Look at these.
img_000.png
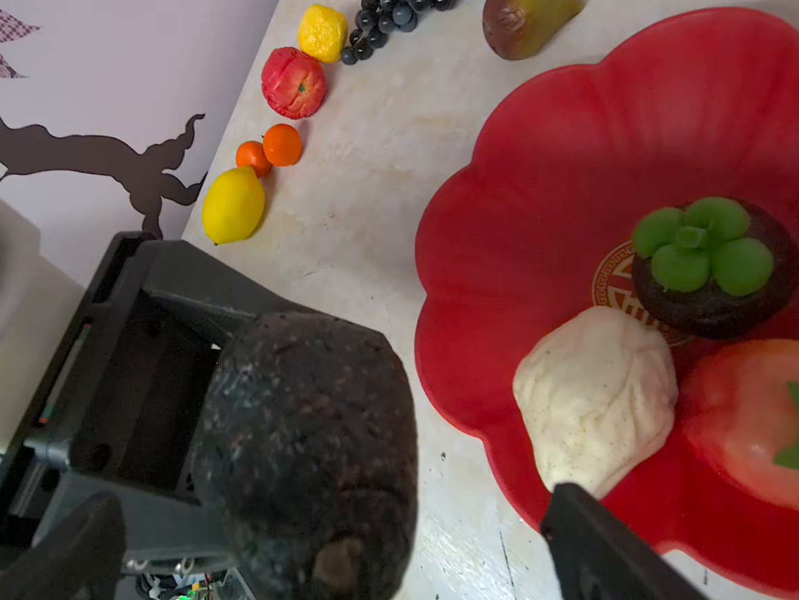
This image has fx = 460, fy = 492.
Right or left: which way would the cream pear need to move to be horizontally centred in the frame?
Left.

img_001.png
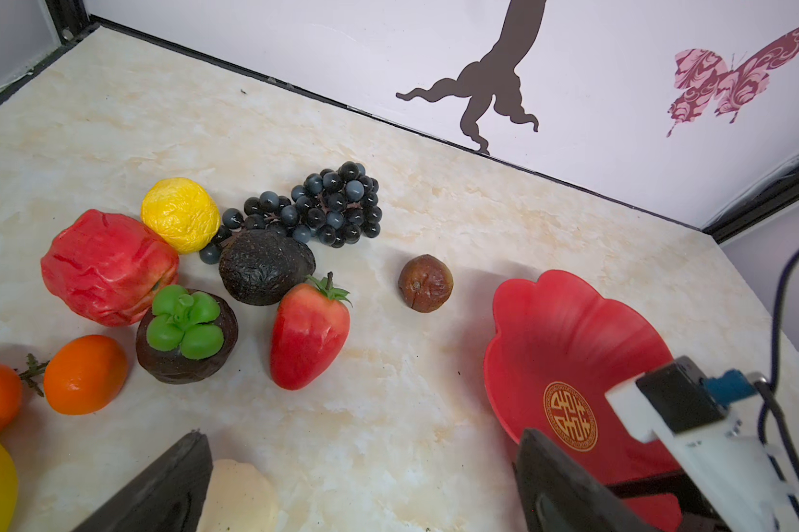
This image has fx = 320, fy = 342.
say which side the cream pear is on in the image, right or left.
Left.

